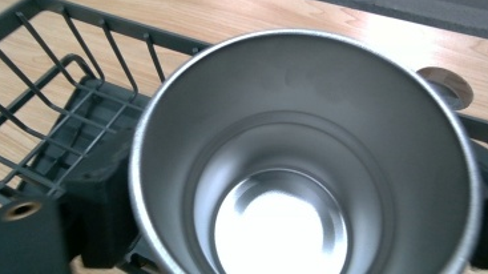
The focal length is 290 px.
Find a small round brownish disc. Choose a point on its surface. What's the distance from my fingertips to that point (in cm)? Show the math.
Where the fingertips would meet: at (280, 136), depth ≈ 11.2 cm
Small round brownish disc: at (446, 85), depth ≈ 26.7 cm
Forward = object depth − fingertip depth = 26.7 − 11.2 = 15.5 cm
Right of the fingertips ≈ 16.7 cm
Down from the fingertips ≈ -3.6 cm
Straight-line distance = √(forward² + right² + down²) = √(15.5² + 16.7² + (-3.6)²) = 23.1 cm
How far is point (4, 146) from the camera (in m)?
0.217
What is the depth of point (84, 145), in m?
0.177
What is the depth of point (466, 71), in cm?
26.0
